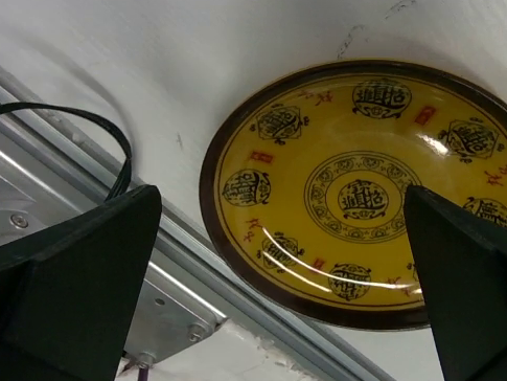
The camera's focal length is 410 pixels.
Along the tool axis, the amber plate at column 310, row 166 sits beyond the tool tip by 3 cm.
Relative to my fingers, the amber plate is on my right.
